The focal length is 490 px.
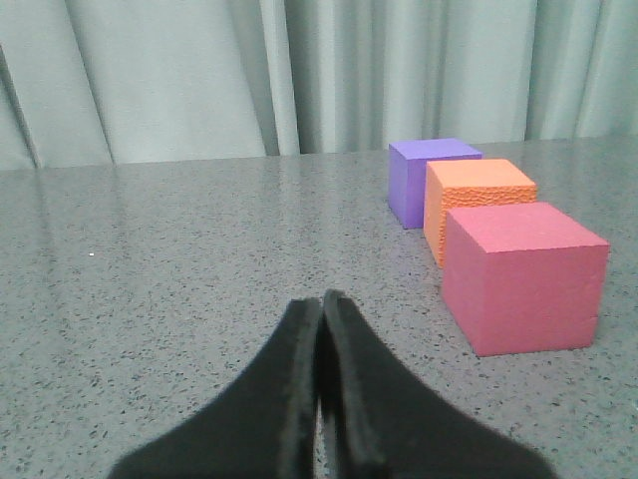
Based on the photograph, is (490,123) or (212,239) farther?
(490,123)

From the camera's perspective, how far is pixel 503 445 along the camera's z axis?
0.203ft

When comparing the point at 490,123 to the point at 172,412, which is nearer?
the point at 172,412

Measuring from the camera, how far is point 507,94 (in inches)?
25.50

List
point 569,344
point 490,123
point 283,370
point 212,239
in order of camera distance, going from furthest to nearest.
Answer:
point 490,123 → point 212,239 → point 569,344 → point 283,370

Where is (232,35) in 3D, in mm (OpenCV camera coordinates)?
(-106, -222, 600)

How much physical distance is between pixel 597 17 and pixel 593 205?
12.88 inches

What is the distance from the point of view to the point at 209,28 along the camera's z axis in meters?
0.59

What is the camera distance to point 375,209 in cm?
45.0

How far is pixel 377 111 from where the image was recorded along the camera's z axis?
666 millimetres

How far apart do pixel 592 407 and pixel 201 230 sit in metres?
0.31

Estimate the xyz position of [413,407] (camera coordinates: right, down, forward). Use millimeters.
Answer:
(13, 27, 71)

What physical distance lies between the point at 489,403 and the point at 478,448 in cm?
17.6

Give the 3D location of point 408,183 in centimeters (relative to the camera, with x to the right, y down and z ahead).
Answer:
(7.1, -2.7, 39.0)

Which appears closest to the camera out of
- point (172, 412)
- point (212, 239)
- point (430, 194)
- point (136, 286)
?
point (172, 412)

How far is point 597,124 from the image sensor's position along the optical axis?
2.208 feet

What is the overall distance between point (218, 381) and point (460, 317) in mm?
133

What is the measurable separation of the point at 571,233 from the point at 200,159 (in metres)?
0.50

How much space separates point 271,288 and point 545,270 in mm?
165

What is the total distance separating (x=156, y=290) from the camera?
0.33 metres

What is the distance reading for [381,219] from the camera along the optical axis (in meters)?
0.43

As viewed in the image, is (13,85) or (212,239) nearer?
(212,239)

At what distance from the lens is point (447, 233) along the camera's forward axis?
0.28m
